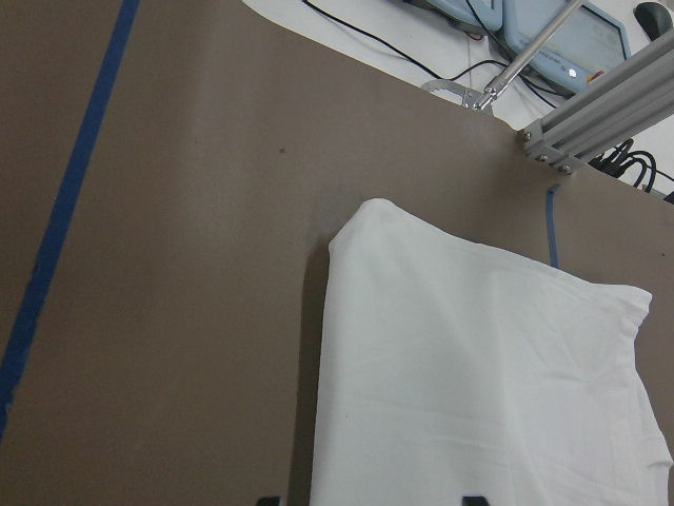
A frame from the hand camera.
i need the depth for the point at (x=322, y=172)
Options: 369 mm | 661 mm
369 mm
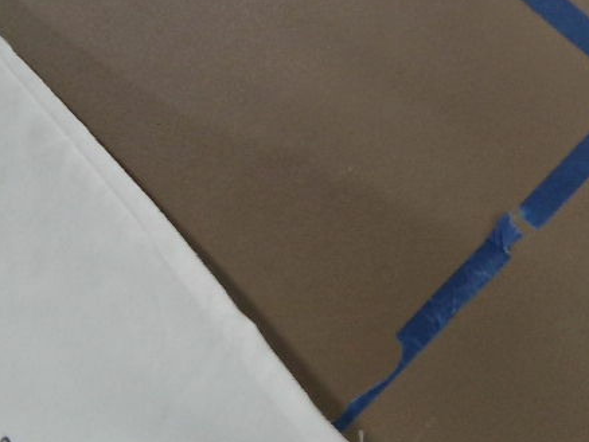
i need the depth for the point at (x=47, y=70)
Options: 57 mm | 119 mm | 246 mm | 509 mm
246 mm
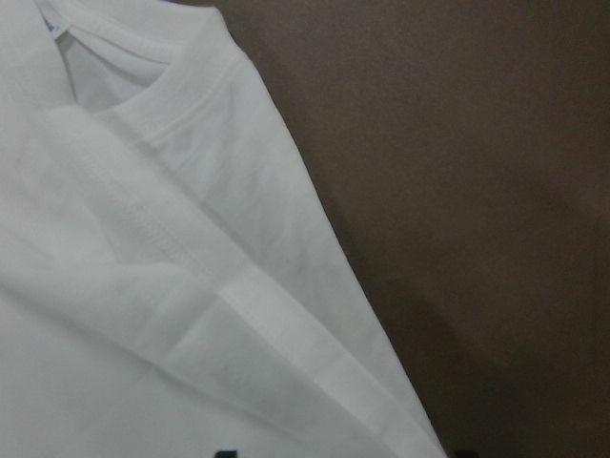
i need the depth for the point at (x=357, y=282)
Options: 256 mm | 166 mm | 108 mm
166 mm
